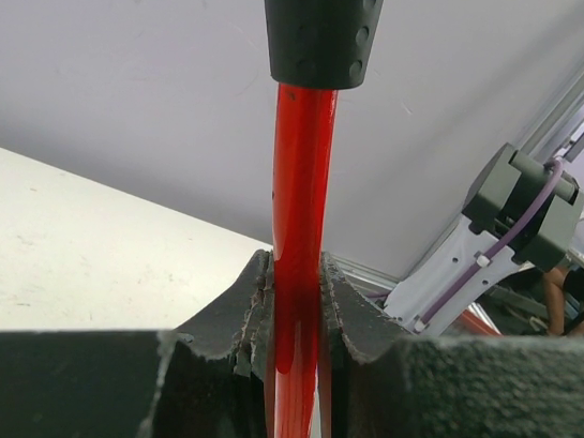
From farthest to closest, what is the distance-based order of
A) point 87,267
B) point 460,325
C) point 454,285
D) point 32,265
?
point 460,325 > point 87,267 > point 32,265 > point 454,285

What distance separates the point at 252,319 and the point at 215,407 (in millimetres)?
32

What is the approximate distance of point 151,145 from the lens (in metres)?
0.729

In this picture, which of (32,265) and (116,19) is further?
(116,19)

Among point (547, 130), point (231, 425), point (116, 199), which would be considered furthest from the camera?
point (547, 130)

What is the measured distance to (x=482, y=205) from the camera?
0.380m

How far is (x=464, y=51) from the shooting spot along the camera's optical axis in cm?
72.2

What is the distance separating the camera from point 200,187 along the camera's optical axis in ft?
2.590

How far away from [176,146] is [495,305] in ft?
10.388

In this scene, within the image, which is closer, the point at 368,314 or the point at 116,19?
the point at 368,314

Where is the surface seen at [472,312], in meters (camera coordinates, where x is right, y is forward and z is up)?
(0.456, 1.057, -0.236)

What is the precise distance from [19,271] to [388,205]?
0.654 m

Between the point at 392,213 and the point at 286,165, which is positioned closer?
the point at 286,165

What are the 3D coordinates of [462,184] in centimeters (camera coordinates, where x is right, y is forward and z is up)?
(36.0, 87.8, 7.3)

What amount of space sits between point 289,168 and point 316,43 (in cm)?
2.7

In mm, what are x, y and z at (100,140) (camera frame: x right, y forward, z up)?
(-325, 711, 133)

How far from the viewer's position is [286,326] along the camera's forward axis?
0.117 meters

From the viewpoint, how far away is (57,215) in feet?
1.932

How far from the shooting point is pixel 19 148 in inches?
27.30

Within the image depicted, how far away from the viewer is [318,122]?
0.089m

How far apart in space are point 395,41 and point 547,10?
274mm

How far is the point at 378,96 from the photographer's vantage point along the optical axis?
74.3 centimetres

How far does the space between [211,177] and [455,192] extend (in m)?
0.510
